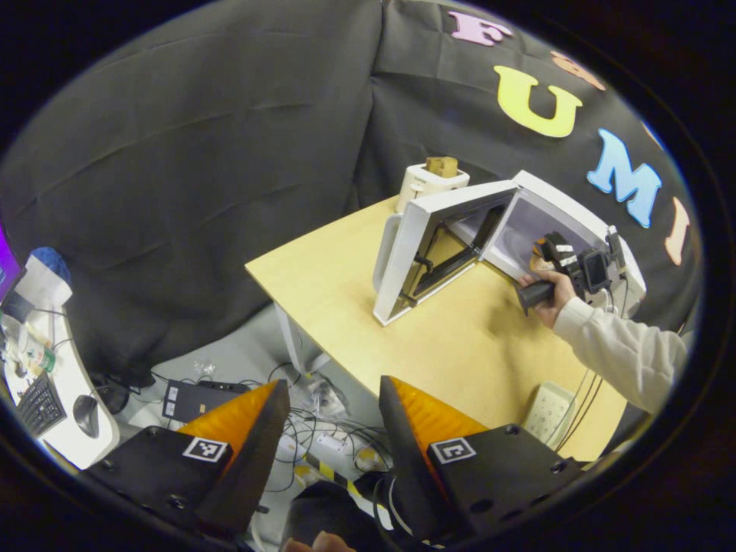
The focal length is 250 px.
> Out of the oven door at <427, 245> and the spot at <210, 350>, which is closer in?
the oven door at <427, 245>
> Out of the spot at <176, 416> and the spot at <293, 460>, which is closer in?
the spot at <176, 416>
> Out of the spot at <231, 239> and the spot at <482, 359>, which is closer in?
the spot at <482, 359>
